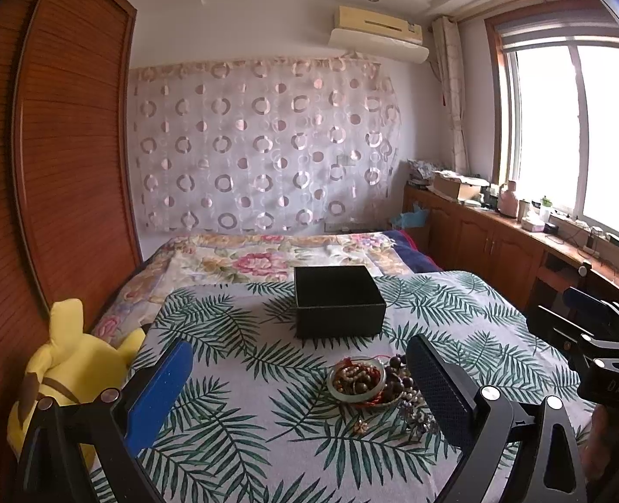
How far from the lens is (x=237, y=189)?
2092 millimetres

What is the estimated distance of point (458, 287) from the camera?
0.507m

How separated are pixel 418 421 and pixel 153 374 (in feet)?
0.880

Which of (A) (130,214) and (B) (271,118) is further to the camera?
(B) (271,118)

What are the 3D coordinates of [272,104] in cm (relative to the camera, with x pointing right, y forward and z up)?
(-28.5, 189.0, 118.0)

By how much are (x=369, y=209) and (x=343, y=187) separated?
0.318 meters

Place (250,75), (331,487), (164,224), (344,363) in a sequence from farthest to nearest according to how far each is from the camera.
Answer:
1. (164,224)
2. (250,75)
3. (344,363)
4. (331,487)

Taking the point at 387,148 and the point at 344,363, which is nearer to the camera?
the point at 344,363

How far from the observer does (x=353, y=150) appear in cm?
213.1

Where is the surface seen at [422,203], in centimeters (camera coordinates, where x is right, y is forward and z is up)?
(94.9, 208.2, 41.2)

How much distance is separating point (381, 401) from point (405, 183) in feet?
7.790

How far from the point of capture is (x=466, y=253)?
1601mm

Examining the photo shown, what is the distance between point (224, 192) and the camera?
2.078 meters

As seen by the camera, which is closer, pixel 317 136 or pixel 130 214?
pixel 130 214

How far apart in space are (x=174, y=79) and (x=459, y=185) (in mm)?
2346

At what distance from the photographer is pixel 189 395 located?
0.263 metres

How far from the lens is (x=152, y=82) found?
1.598 metres

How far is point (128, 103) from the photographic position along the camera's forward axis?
63.30 inches

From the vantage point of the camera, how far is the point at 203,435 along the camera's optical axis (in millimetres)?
215

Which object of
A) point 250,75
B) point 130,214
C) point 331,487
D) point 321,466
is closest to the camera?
point 331,487

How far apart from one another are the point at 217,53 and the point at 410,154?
1.919 meters

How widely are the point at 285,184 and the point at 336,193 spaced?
447 millimetres

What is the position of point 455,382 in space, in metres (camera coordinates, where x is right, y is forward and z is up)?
(0.049, 0.070, -0.042)
